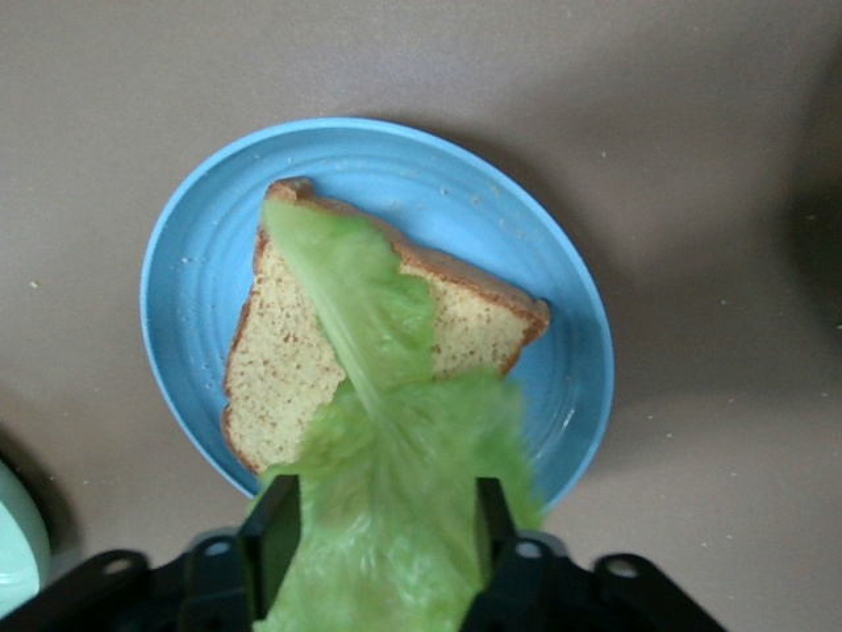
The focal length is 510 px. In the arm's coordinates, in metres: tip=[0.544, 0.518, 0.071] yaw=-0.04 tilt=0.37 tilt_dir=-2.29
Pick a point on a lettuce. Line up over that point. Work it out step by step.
Lettuce: at (396, 453)
Spot straight below the gripper: (390, 503)
Gap right in the image ≈ 0.000 m
Gap up in the image ≈ 0.015 m
Image right, in the arm's axes = (cos(yaw), sin(yaw)) = (cos(-0.04), sin(-0.04)) = (0.999, -0.040)
Image up, in the arm's axes = (-sin(yaw), cos(yaw)) = (0.040, 0.999)
Move = gap right × image right + gap up × image up = 0.000 × (0.999, -0.040) + 0.015 × (0.040, 0.999) = (0.001, 0.015) m
Goal = tip + move = (0.544, 0.518) + (0.001, 0.015) = (0.545, 0.533) m
Length of the move = √(0.001² + 0.015²) = 0.015 m
Already lined up (within 0.02 m)? 0.015 < 0.02, so yes
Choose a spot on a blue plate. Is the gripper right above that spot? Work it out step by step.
Blue plate: at (463, 210)
Spot straight below the gripper: (390, 503)
Gap right in the image ≈ 0.013 m
Gap up in the image ≈ 0.084 m
Image right, in the arm's axes = (cos(yaw), sin(yaw)) = (cos(-0.04), sin(-0.04)) = (0.999, -0.040)
Image up, in the arm's axes = (-sin(yaw), cos(yaw)) = (0.040, 0.999)
Move = gap right × image right + gap up × image up = 0.013 × (0.999, -0.040) + 0.084 × (0.040, 0.999) = (0.016, 0.083) m
Goal = tip + move = (0.544, 0.518) + (0.016, 0.083) = (0.560, 0.601) m
Length of the move = √(0.016² + 0.083²) = 0.085 m
Lined up (within 0.02 m)? 0.085 ≥ 0.02, so no
